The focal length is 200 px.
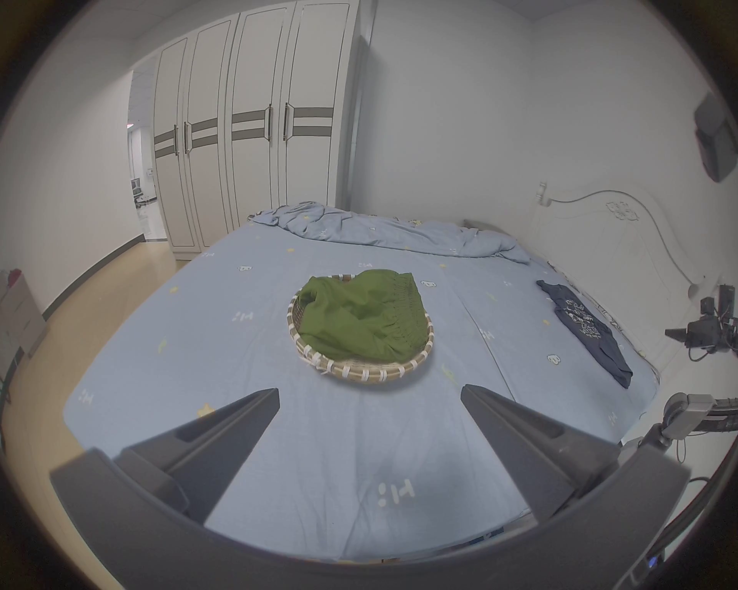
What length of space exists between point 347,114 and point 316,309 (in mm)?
1551

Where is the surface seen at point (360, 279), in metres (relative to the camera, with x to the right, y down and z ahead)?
(-0.017, -0.033, 0.418)

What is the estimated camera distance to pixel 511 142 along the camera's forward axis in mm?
1350

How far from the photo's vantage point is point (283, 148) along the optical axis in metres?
1.028

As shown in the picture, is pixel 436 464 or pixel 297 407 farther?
pixel 297 407

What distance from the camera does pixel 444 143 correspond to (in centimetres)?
141.5

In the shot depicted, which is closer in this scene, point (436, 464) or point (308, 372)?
point (436, 464)

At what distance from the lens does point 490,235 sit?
106.4 centimetres

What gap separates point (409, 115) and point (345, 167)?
28.11 inches

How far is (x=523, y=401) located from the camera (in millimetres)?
317

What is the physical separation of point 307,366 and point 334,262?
425 mm

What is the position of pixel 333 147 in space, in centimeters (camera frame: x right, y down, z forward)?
(-22.4, -91.7, 105.2)

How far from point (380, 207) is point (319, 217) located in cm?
99.9

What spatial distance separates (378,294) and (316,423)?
10.13 inches

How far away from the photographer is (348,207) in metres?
1.763

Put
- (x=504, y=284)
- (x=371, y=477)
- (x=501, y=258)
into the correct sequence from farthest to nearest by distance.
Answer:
(x=501, y=258)
(x=504, y=284)
(x=371, y=477)

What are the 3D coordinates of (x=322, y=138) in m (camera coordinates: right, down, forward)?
(-0.285, -0.967, 1.010)

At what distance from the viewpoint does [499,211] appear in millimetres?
1765

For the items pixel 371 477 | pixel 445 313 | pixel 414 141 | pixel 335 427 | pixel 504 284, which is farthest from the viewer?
pixel 414 141

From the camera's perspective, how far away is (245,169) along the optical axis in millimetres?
1080

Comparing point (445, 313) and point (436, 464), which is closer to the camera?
point (436, 464)

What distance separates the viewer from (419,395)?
32.8 centimetres

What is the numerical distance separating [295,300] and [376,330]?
0.548ft
